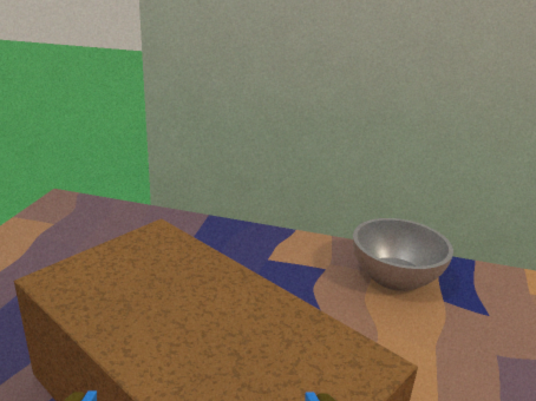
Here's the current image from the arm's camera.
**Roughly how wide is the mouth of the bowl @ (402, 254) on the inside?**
73 millimeters

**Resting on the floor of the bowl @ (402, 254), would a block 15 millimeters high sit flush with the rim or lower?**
Yes

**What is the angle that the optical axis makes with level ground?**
27 degrees

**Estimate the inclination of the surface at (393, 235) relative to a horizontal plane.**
68 degrees

